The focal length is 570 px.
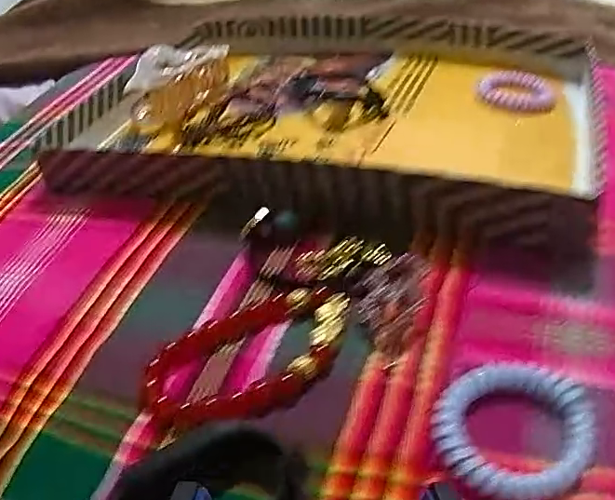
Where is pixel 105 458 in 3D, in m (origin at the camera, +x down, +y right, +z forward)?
(0.073, -0.074, 0.188)

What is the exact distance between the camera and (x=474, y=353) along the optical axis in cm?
20.7

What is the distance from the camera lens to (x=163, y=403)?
19.9 centimetres

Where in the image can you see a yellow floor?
(433, 135)

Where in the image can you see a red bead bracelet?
[222, 365]

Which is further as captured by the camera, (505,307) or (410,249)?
(410,249)

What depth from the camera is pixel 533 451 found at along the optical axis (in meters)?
0.170

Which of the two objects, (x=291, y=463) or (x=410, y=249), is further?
(x=410, y=249)

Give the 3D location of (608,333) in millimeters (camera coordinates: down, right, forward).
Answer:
(29, 121, 206)

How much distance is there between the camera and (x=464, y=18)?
69.1cm

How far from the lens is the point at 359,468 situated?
0.175 metres

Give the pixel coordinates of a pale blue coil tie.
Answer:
(515, 432)

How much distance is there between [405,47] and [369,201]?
0.232 m

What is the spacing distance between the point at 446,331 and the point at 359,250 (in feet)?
0.200

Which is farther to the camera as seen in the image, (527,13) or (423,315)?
(527,13)

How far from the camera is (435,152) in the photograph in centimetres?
31.9

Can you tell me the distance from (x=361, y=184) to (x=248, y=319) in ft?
0.266

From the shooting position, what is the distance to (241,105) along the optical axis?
39.5 centimetres

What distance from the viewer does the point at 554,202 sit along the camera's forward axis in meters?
0.226

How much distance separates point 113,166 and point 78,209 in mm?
39
